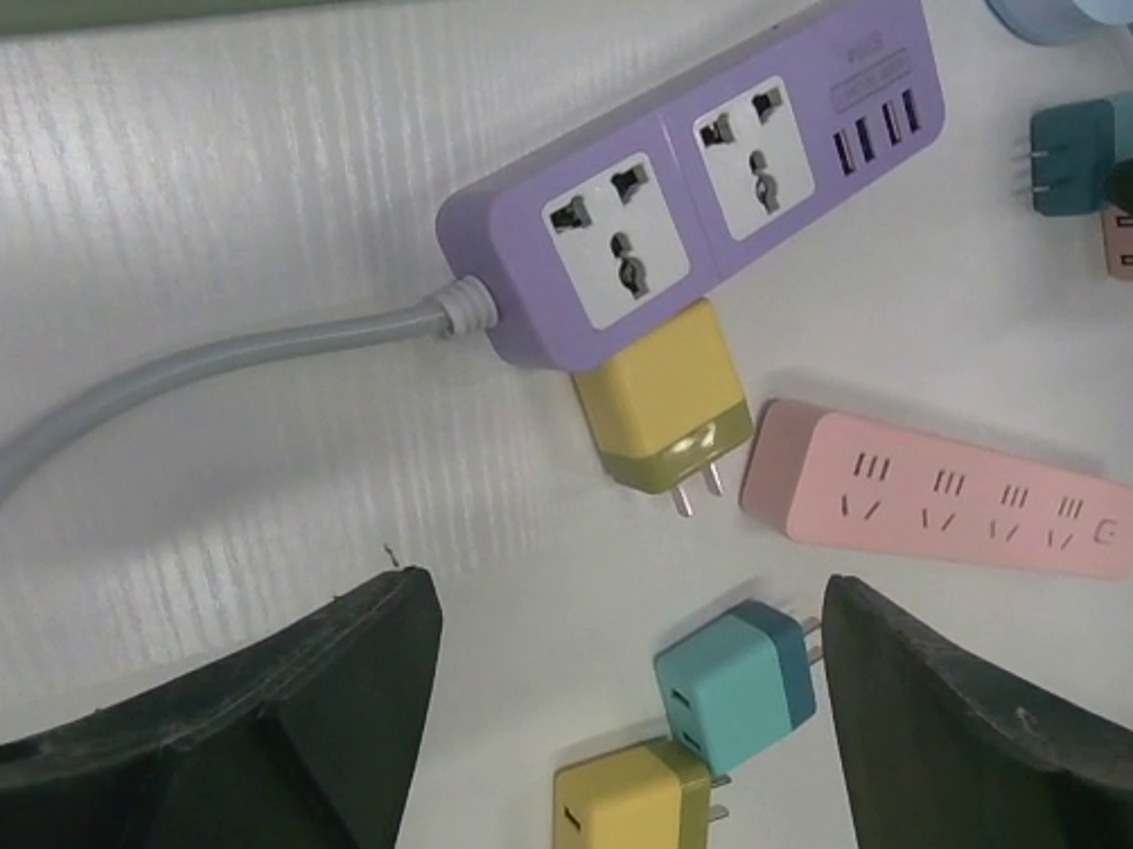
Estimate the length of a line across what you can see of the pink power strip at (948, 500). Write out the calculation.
Physical size ≈ 4.3 cm
Edge pixels: (934, 557), (963, 443)
Size in the image = √((963 - 934)² + (557 - 443)²) = 118 px
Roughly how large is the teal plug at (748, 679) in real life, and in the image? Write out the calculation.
Physical size ≈ 5.4 cm
Edge pixels: (670, 728), (808, 642)
Size in the image = √((808 - 670)² + (728 - 642)²) = 163 px
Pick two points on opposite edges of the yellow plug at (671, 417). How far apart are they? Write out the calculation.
Physical size ≈ 4.5 cm
Edge pixels: (599, 447), (743, 389)
Size in the image = √((743 - 599)² + (447 - 389)²) = 155 px
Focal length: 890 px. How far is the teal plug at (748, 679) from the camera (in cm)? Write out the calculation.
Distance from the camera = focal length × physical size / size in the image = 890 × 5.4 / 163 = 29.5 cm
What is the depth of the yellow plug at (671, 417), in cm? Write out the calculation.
Distance from the camera = focal length × physical size / size in the image = 890 × 4.5 / 155 = 25.8 cm
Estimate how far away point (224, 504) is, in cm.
20.9
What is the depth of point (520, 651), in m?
0.264
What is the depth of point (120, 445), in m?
0.195
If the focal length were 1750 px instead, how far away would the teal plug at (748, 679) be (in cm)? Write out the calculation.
Distance from the camera = focal length × physical size / size in the image = 1750 × 5.4 / 163 = 58.0 cm
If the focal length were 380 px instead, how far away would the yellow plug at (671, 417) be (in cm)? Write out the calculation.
Distance from the camera = focal length × physical size / size in the image = 380 × 4.5 / 155 = 11.0 cm
